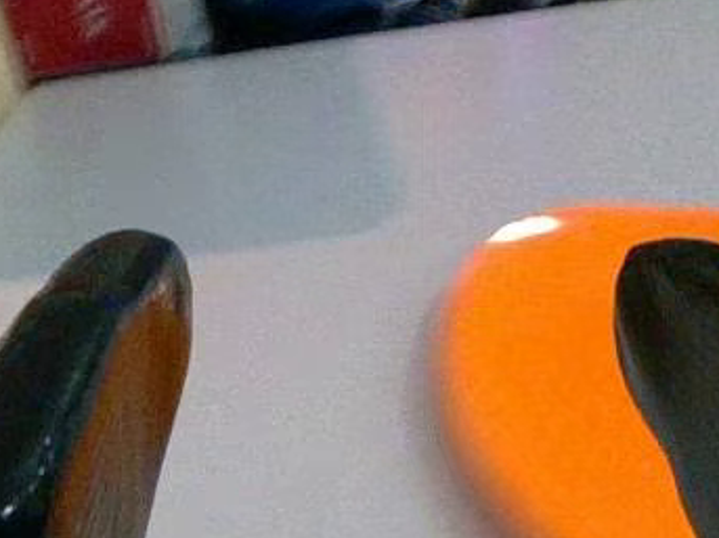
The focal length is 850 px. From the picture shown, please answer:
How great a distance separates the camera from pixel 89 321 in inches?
2.91

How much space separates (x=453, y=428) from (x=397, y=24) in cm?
66.3

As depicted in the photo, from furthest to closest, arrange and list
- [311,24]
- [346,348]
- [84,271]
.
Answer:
[311,24]
[346,348]
[84,271]

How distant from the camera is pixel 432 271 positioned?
382 millimetres

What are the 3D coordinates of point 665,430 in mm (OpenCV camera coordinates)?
(34, 18, 97)

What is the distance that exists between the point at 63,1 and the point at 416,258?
56.2cm

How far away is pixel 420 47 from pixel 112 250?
0.674m

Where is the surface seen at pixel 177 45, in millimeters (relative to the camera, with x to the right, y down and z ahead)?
(-181, -222, 824)

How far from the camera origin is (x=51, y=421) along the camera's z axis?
0.064m

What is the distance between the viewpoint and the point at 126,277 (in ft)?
0.271

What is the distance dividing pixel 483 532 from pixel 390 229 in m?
0.203

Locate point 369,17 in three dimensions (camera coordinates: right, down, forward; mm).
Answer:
(11, -262, 867)

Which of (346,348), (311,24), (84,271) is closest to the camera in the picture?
(84,271)

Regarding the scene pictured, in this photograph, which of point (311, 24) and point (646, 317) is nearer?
point (646, 317)

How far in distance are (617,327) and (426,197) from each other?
35.0 cm

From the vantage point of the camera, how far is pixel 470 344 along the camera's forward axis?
30.9 cm

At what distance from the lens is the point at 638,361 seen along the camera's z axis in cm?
10.2

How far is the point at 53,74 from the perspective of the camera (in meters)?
0.820

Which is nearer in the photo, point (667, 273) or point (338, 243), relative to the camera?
point (667, 273)

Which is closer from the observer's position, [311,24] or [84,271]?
[84,271]

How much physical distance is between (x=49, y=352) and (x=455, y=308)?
10.35 inches

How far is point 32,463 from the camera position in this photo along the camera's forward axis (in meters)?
0.061

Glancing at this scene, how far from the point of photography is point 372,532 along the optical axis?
25.6 centimetres
